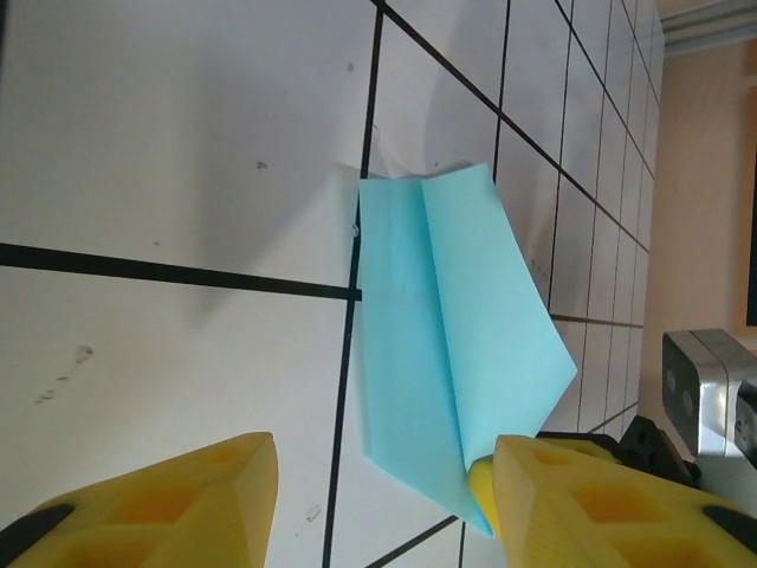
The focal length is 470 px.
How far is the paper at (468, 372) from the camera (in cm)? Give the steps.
Real size ≈ 15.8 cm
Opposite edges: (465, 169), (471, 524)
Size in the image = √((471 − 465)² + (524 − 169)²) = 355 px
Distance from the camera = focal length × real size / size in the image = 470 × 15.8 / 355 = 20.9 cm
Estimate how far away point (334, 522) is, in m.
0.155
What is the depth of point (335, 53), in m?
0.144
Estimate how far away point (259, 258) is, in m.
0.126
